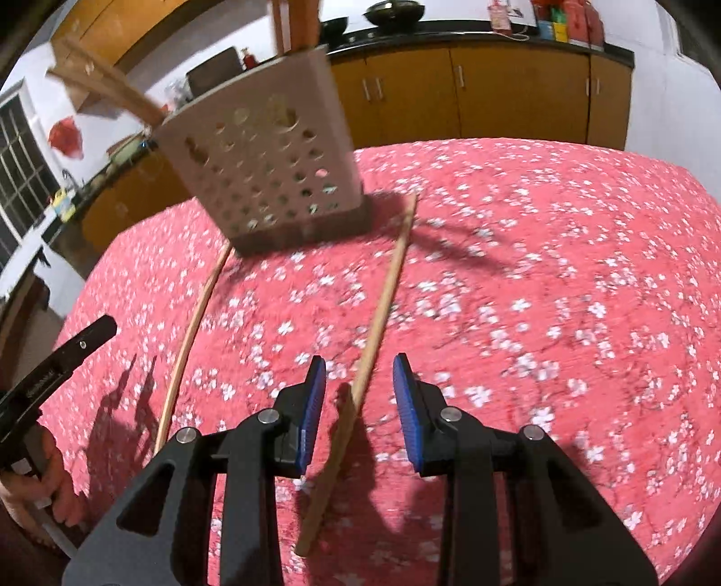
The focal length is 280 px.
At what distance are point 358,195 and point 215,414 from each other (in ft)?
0.602

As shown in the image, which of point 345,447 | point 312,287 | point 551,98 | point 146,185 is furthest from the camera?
point 146,185

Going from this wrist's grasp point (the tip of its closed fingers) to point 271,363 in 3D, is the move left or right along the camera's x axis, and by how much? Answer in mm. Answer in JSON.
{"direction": "left", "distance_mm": 56}

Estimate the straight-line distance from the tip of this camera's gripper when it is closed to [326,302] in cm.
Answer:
6.6

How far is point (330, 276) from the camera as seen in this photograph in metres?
0.197

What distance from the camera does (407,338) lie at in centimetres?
15.3

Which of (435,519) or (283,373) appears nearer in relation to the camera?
(435,519)

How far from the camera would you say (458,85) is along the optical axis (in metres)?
0.960

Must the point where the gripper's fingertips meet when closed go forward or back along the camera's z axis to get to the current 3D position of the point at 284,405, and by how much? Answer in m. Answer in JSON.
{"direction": "back", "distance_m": 0.041}

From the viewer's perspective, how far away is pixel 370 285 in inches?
7.23

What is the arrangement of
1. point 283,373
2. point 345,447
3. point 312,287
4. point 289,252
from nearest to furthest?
1. point 345,447
2. point 283,373
3. point 312,287
4. point 289,252

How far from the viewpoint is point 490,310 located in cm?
14.9

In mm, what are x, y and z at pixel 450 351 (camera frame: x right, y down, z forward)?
(48, 31, 141)

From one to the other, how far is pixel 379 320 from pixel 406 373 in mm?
59

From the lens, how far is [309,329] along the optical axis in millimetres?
172

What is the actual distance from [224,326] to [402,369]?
0.487 ft

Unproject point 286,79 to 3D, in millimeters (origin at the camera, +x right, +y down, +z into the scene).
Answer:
(-42, -122, 120)

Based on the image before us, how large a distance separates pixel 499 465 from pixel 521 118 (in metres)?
1.549

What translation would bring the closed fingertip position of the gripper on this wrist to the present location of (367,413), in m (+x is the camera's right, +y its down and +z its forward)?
(0.002, 0.024, 0.003)

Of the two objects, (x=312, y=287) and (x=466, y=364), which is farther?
(x=312, y=287)

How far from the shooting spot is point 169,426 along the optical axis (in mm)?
148

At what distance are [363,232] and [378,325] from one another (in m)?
0.090

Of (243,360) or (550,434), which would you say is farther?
(243,360)

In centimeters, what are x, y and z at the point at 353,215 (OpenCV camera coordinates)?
(-0.5, -6.0, 21.0)

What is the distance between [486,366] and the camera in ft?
0.426

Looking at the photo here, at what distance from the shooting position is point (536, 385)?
0.115 metres

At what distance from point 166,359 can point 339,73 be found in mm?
1290
